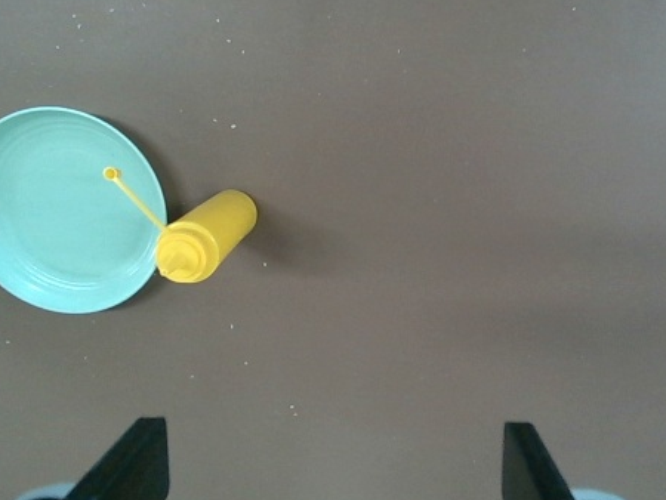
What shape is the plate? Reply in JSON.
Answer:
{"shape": "round"}
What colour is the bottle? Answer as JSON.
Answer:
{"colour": "yellow"}
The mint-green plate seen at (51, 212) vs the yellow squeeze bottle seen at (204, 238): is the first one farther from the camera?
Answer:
Yes
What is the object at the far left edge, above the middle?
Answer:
A plate
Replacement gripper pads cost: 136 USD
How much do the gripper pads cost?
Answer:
136 USD
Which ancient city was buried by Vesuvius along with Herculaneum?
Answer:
Pompeii
